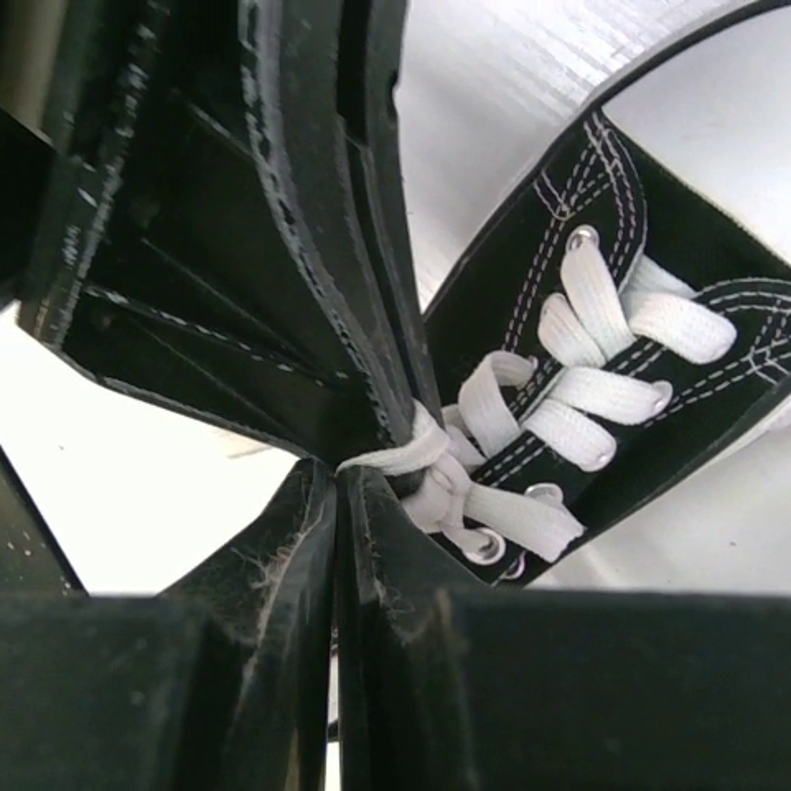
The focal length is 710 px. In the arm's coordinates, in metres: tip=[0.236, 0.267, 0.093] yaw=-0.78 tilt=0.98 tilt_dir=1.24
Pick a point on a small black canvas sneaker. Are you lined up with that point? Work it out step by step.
Small black canvas sneaker: at (686, 272)
Spot straight below the gripper: (486, 446)
Offset right in the image: about 0.061 m
Offset up in the image: about 0.045 m
Image right, in the arm's axes = (cos(yaw), sin(yaw)) = (cos(-0.78), sin(-0.78)) = (0.711, -0.703)
Image up, in the arm's axes = (-sin(yaw), cos(yaw)) = (0.703, 0.711)
Move = offset right * image right + offset up * image up = 0.061 * (0.711, -0.703) + 0.045 * (0.703, 0.711) = (0.075, -0.011) m
Target = tip + move = (0.236, 0.267) + (0.075, -0.011) = (0.311, 0.256) m
Length of the move = sqrt(0.075^2 + (-0.011)^2) = 0.076 m
Lined up (within 0.02 m)? 0.076 >= 0.02, so no
